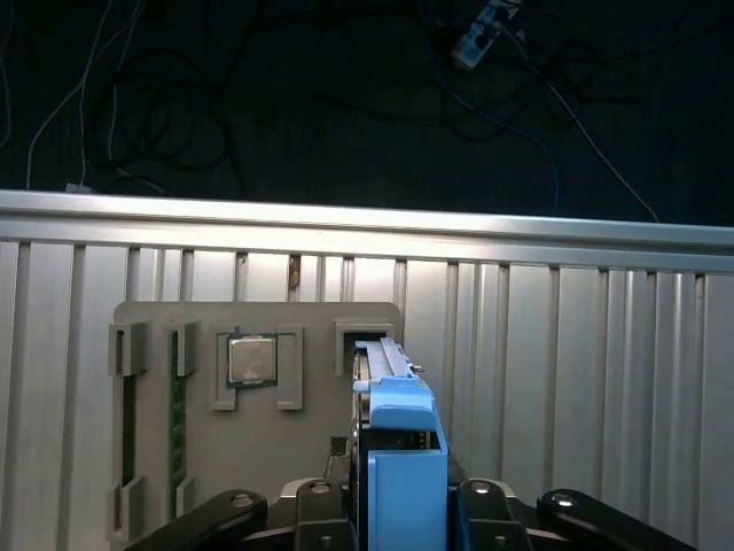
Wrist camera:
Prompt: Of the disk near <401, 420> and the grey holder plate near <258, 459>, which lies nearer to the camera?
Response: disk

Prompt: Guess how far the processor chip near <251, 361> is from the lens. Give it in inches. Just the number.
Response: 12.6

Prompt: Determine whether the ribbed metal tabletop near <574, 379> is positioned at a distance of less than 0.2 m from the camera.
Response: Nope

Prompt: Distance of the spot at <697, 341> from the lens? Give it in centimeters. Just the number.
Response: 35.8

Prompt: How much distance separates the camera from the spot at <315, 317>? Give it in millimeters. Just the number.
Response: 332

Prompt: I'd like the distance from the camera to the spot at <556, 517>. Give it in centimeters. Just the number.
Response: 10.3

